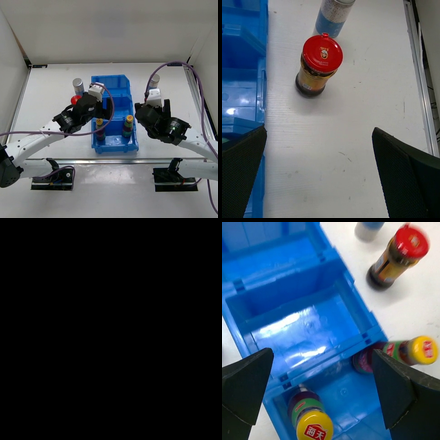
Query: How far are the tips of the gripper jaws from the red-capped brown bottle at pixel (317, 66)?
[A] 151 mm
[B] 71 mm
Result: A
